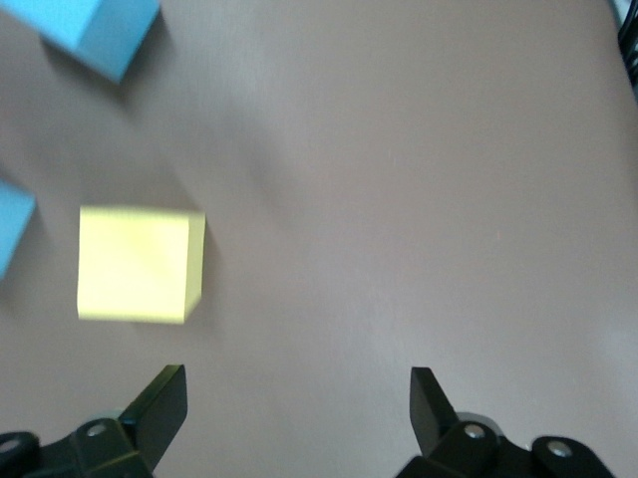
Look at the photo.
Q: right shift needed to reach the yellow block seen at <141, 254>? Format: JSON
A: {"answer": false}
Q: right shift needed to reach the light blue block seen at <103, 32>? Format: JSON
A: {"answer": false}
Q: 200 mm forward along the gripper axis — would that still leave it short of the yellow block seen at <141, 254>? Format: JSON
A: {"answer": false}
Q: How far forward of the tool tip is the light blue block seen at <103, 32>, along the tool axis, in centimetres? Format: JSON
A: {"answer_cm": 7.9}
